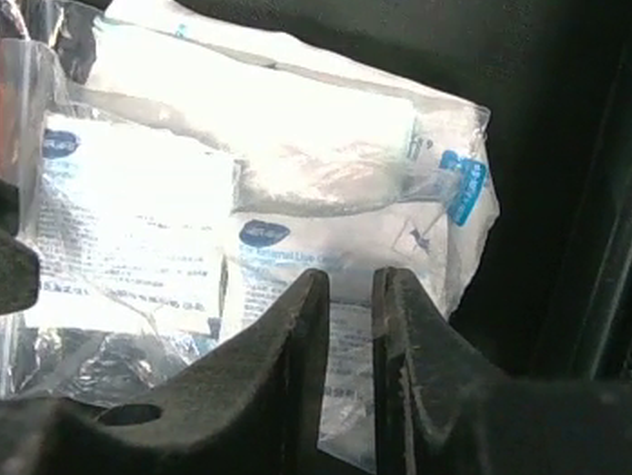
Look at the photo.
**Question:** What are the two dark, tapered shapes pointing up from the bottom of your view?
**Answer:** They are the fingers of your own gripper.

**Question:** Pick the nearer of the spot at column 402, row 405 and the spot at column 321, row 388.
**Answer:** spot at column 402, row 405

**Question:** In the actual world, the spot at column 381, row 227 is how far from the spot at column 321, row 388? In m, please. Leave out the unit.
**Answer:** 0.037

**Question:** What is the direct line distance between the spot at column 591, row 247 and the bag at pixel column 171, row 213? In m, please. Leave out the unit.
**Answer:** 0.092

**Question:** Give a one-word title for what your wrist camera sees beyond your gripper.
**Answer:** Packets

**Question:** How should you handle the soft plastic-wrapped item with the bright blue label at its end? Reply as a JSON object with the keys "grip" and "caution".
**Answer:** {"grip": "pinch gently around the wrapped body", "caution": "avoid tearing the thin plastic wrapping"}

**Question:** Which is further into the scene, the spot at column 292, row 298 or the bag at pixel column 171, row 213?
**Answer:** bag at pixel column 171, row 213

